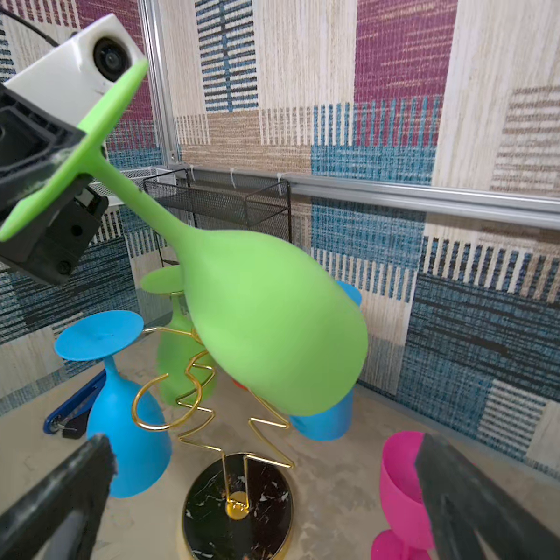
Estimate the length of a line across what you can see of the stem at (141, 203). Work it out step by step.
Actual size ≈ 5.2 cm
Edges: (90, 160), (184, 239)
Size in the image = √((184 − 90)² + (239 − 160)²) = 123 px
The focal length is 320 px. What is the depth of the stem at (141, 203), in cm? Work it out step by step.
Depth = focal length × actual size / size in the image = 320 × 5.2 / 123 = 13.5 cm
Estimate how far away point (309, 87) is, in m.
0.545
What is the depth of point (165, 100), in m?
0.786
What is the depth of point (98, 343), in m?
0.290
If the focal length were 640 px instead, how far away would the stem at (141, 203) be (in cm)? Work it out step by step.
Depth = focal length × actual size / size in the image = 640 × 5.2 / 123 = 27.1 cm
